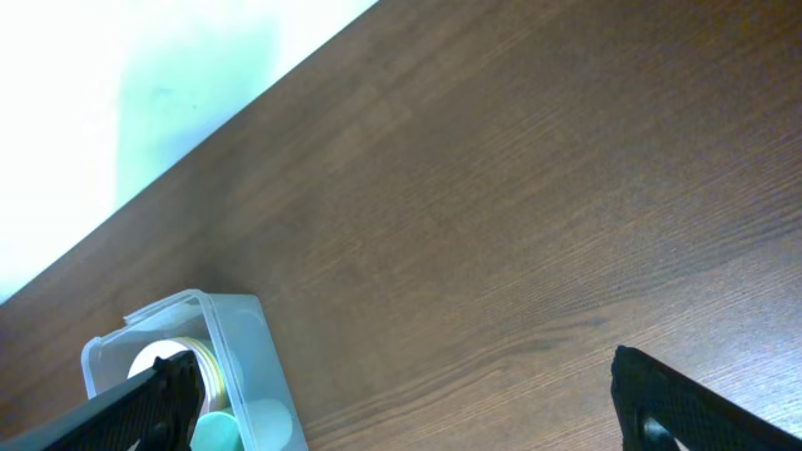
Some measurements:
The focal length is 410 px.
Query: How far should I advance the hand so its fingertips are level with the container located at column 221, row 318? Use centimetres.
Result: It's 25.2 cm.
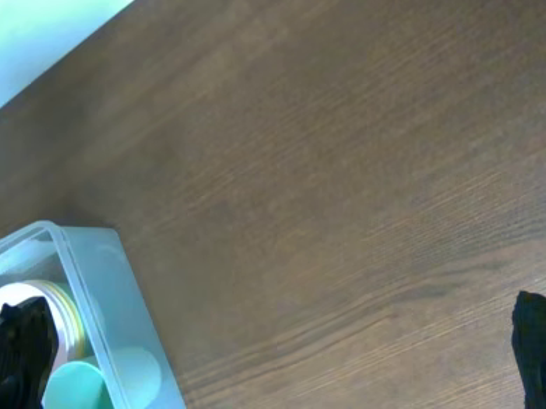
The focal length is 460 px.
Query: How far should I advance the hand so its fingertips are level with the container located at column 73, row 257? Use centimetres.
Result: It's 25.3 cm.
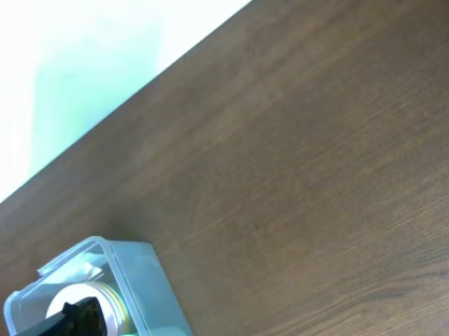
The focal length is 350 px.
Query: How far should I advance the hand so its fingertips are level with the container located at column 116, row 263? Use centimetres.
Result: It's 25.3 cm.
